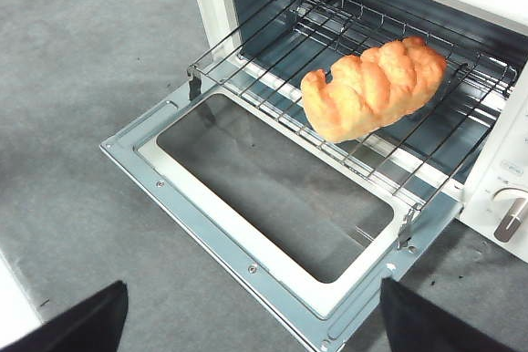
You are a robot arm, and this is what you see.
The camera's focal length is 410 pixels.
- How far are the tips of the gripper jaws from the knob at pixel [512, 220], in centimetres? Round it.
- Something like 21 centimetres.
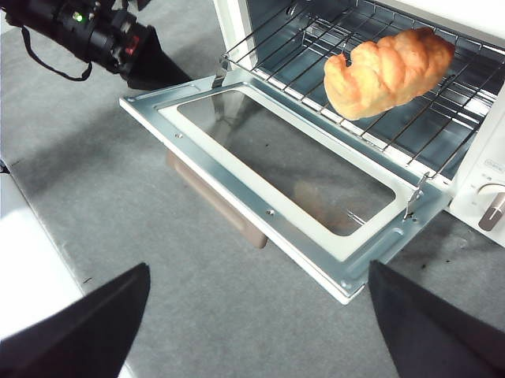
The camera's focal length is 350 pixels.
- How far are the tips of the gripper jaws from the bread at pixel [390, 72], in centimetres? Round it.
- Something like 23 centimetres.
